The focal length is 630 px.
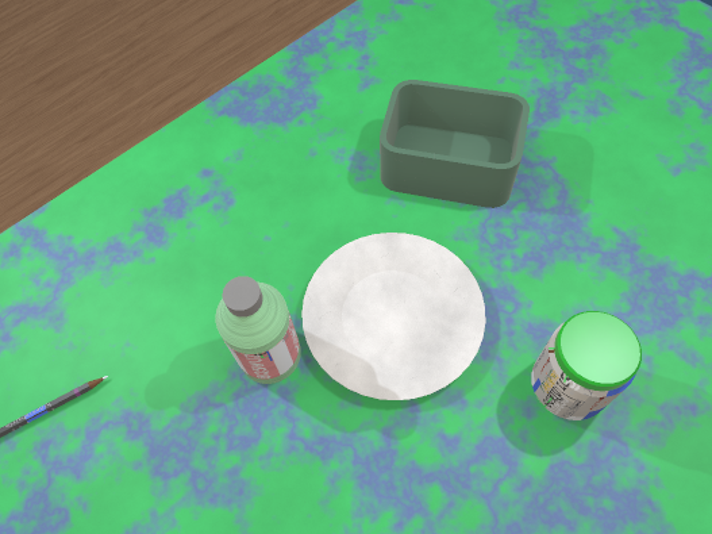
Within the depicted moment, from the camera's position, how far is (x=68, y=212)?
70.0 cm

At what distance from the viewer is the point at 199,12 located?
217.5 cm

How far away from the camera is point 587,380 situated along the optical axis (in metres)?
0.488

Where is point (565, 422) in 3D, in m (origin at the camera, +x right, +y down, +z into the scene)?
(0.186, 0.138, 0.569)

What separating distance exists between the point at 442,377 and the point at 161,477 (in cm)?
27.0

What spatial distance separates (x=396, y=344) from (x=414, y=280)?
7.1 cm

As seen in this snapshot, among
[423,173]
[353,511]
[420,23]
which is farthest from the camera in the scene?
[420,23]

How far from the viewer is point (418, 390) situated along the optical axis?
57.3 cm

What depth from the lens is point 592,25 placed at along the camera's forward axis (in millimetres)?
797

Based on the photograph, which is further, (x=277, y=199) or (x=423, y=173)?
(x=277, y=199)

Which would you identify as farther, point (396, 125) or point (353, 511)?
point (396, 125)

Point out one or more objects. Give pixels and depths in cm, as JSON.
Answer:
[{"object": "pencil", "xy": [37, 414], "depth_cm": 58.3}, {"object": "plate", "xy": [393, 317], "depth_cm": 61.9}, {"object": "bottle", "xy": [258, 330], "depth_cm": 50.6}, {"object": "bin", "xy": [453, 134], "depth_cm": 72.3}]

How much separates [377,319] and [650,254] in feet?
0.925

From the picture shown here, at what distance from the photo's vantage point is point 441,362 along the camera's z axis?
1.928ft

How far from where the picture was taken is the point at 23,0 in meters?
2.257

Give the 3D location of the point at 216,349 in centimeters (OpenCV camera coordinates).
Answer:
(-13.8, 8.2, 61.5)

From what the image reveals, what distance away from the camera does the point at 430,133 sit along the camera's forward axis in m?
0.725

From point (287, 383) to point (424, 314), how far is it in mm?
149
